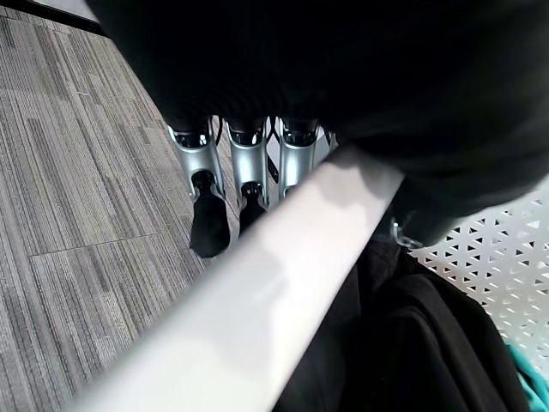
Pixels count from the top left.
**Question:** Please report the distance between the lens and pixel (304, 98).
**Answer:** 6 centimetres.

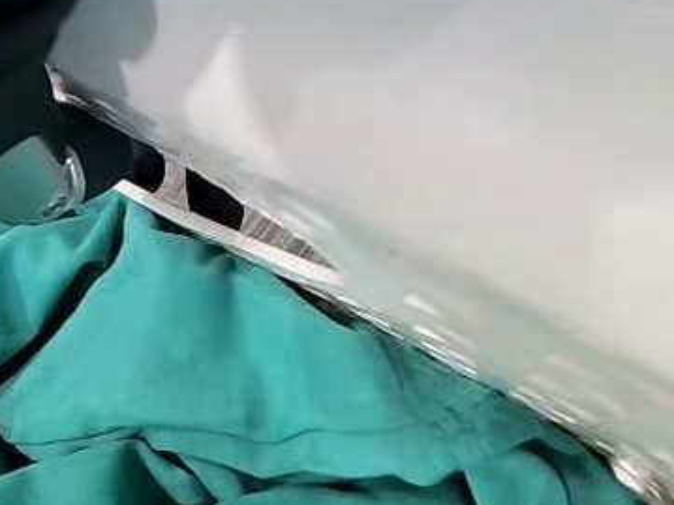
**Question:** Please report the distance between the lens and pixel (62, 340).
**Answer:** 12 centimetres.

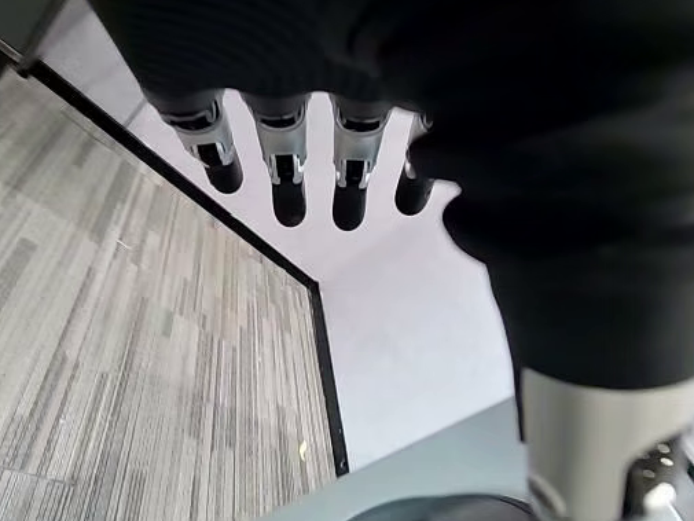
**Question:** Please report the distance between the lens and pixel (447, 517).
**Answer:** 37 centimetres.

